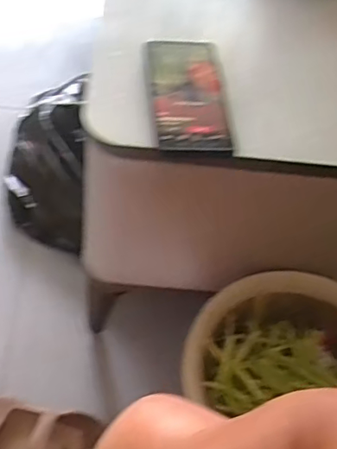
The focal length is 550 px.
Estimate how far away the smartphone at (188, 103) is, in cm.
54.4
